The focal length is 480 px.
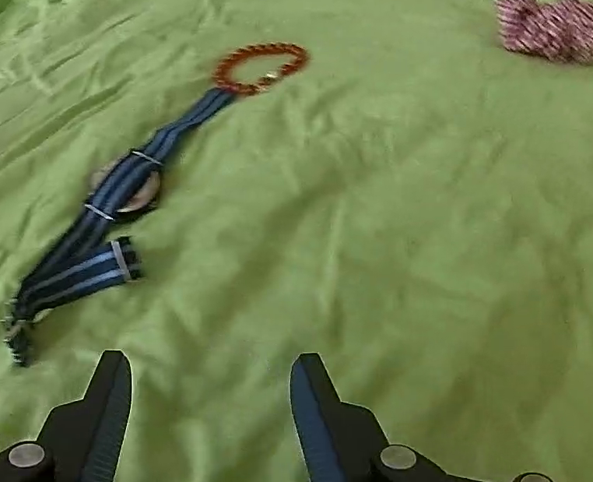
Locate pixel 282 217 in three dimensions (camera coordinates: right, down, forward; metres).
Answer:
(-0.006, -0.011, 0.230)

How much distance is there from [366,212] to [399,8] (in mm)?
219

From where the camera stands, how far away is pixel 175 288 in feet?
0.689

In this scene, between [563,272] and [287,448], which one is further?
[563,272]

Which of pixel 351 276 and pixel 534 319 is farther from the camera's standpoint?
pixel 351 276

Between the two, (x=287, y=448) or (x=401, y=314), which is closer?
(x=287, y=448)

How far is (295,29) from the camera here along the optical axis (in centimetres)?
35.1

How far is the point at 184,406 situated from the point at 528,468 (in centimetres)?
12.9

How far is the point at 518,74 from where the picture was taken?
27.4cm

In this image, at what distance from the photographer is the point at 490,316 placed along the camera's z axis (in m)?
0.180

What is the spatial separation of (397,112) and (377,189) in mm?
63

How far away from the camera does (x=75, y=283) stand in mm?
214

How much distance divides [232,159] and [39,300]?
129mm

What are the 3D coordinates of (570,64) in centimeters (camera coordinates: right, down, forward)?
(19.4, -11.7, 27.4)

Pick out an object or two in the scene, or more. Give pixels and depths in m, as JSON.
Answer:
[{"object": "pink scrunchie", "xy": [551, 27], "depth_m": 0.264}]

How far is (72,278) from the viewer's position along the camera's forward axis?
0.214m

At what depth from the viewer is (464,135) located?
0.817 feet

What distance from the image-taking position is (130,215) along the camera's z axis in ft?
0.811
